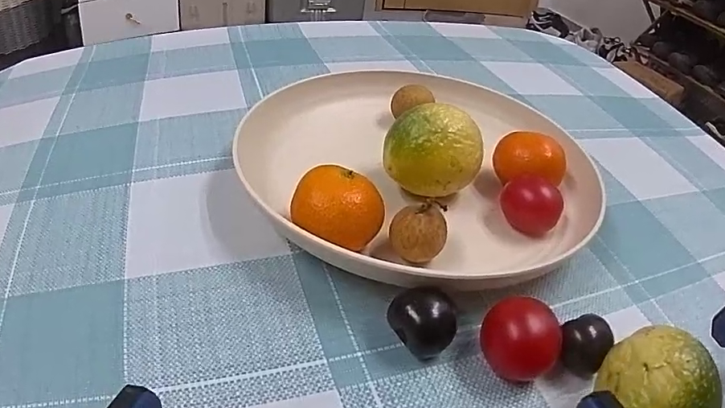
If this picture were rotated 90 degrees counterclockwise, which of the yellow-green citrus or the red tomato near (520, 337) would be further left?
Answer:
the yellow-green citrus
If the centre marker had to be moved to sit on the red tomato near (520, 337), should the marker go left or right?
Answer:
right
